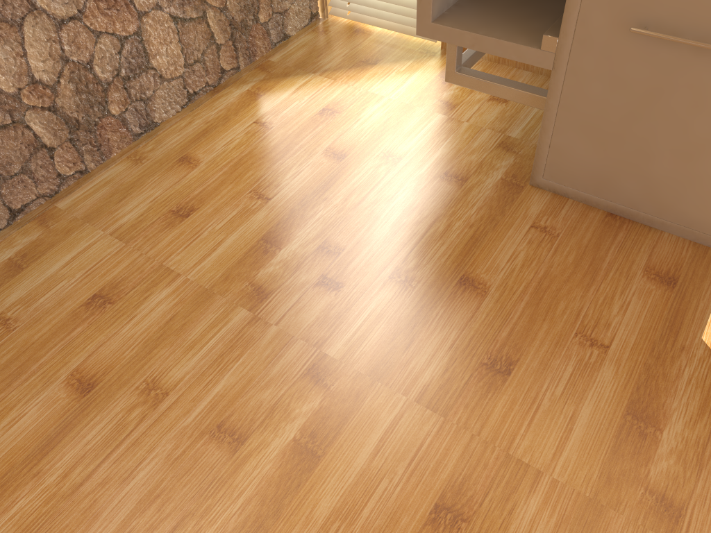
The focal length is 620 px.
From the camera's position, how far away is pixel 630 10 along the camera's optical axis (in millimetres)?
1119

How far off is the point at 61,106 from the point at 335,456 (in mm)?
1041

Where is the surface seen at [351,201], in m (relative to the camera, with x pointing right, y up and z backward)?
(-0.01, 0.16, -1.49)

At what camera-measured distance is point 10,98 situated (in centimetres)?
134

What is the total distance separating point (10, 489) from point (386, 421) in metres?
0.64

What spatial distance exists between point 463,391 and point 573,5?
76cm

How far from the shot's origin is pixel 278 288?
1310mm

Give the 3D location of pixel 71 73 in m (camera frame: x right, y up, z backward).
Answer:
(-0.66, 0.45, -1.44)

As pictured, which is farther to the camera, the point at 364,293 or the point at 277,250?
the point at 277,250

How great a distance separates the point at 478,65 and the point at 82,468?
154 centimetres

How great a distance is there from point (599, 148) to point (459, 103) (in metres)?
0.53

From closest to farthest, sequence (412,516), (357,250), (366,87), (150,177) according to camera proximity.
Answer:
(412,516) → (357,250) → (150,177) → (366,87)

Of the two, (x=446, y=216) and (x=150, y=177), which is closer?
(x=446, y=216)

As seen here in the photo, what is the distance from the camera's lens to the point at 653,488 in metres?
0.98

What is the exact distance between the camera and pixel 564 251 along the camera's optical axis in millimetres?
1343

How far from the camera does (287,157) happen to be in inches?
64.0

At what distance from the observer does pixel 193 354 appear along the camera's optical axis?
1.20 m

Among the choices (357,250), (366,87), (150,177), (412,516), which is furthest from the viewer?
(366,87)

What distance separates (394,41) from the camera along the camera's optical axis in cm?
203

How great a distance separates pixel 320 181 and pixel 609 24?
730 millimetres

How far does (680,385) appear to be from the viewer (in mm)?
1104

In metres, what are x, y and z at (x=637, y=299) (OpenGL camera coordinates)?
(0.57, -0.07, -1.24)

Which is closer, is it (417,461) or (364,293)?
(417,461)
